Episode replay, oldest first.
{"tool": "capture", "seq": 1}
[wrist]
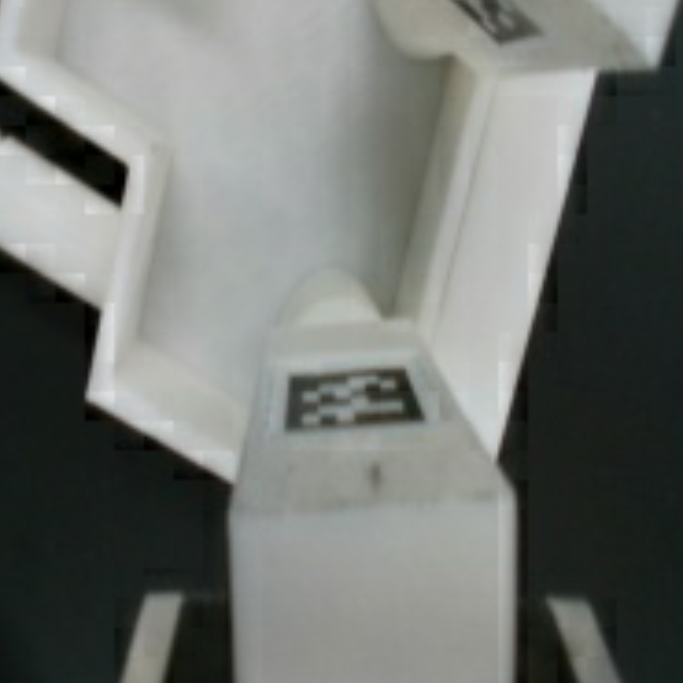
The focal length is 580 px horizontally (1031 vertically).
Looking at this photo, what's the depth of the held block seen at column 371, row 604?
Close to 2.5 inches.
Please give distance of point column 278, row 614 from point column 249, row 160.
Estimated: 4.0 inches.
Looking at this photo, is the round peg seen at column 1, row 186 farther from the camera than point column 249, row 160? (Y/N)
N
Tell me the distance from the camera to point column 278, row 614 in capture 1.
The camera is 2.5 inches from point column 278, row 614 in capture 1.
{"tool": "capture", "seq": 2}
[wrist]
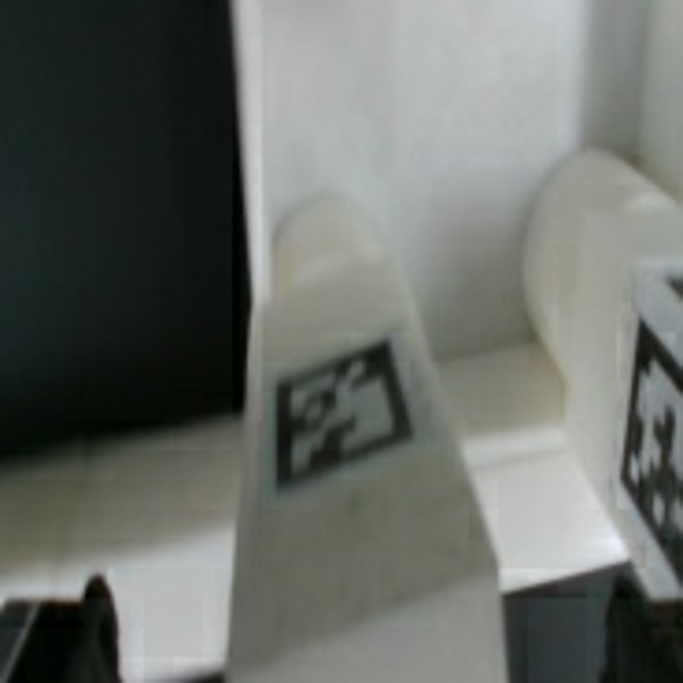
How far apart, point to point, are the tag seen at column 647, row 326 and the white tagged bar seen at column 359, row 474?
Somewhere around 2.3 inches.
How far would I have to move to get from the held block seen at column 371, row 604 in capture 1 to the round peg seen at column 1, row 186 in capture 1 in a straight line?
Best guess: 4.4 inches.
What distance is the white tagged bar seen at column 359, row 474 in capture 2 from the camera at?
Roughly 3.3 inches from the viewpoint.
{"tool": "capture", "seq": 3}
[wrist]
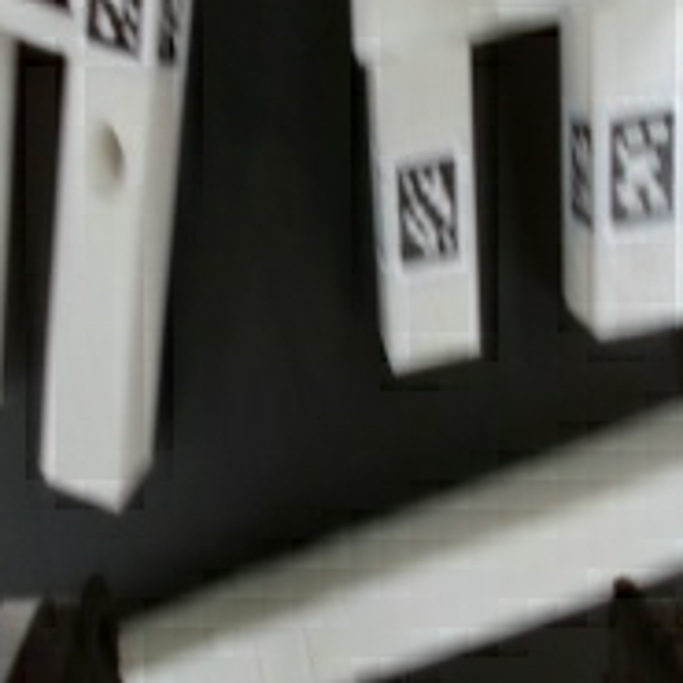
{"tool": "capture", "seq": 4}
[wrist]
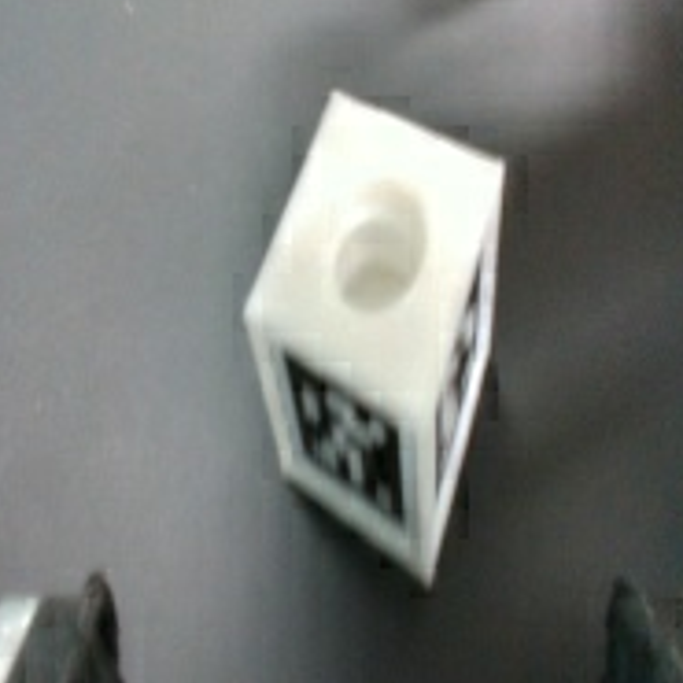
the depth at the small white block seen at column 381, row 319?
3.3 inches, roughly.
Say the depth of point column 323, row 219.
It's 3.6 inches away.
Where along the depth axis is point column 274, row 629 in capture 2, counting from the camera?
About 2.7 inches.
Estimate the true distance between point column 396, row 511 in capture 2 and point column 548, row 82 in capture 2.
approx 3.7 inches
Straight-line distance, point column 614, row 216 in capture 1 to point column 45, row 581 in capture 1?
Just about 6.6 inches.
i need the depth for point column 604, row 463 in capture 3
Looks like 8.6 inches.
